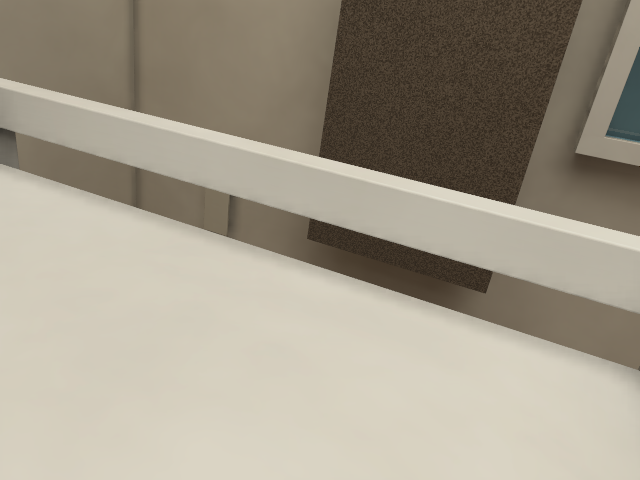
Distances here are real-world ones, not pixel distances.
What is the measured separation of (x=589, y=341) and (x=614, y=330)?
74 mm

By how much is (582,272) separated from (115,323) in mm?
276

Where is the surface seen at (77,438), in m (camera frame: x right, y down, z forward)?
(-0.096, 0.078, 0.189)

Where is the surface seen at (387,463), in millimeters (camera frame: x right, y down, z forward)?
(28, 93, 199)

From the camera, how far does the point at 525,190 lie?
1.34m

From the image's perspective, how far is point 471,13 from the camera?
1035 mm

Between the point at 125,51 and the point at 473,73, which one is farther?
the point at 125,51

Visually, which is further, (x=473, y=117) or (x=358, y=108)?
(x=358, y=108)

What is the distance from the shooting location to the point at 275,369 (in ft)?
0.80

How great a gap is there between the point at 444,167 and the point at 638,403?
37.46 inches

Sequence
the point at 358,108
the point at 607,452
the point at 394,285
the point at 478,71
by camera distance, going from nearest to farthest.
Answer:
the point at 607,452 < the point at 478,71 < the point at 358,108 < the point at 394,285

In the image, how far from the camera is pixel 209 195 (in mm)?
1713

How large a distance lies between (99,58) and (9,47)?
309 mm

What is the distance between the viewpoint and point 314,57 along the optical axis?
1443mm

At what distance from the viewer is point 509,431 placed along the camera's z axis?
226mm

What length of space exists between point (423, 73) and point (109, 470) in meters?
1.10

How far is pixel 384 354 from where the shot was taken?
26.7 centimetres

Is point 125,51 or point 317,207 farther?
point 125,51

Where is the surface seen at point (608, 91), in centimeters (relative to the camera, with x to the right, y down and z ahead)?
(66.6, -34.3, 110.3)

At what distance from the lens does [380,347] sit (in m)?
0.27

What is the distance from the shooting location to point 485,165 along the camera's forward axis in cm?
112.6

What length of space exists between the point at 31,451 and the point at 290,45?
144.7cm

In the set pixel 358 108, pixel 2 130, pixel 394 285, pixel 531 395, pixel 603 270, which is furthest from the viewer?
pixel 394 285
